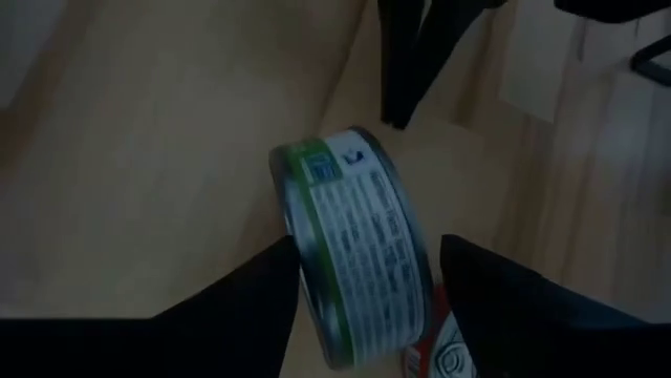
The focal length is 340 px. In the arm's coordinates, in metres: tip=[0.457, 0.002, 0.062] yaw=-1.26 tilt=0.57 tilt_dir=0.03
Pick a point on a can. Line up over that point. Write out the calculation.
Can: pixel (352, 227)
Spot straight below the gripper: (372, 250)
Gap right in the image ≈ -0.009 m
Gap up in the image ≈ 0.006 m
Image right, in the arm's axes = (cos(yaw), sin(yaw)) = (cos(-1.26), sin(-1.26)) = (0.306, -0.952)
Image up, in the arm's axes = (-sin(yaw), cos(yaw)) = (0.952, 0.306)
Move = gap right * image right + gap up * image up = -0.009 * (0.306, -0.952) + 0.006 * (0.952, 0.306) = (0.003, 0.010) m
Goal = tip + move = (0.457, 0.002) + (0.003, 0.010) = (0.460, 0.012) m
Length of the move = sqrt(0.003^2 + 0.010^2) = 0.010 m
Lined up to begin with (within 0.02 m)? 0.010 < 0.02, so yes
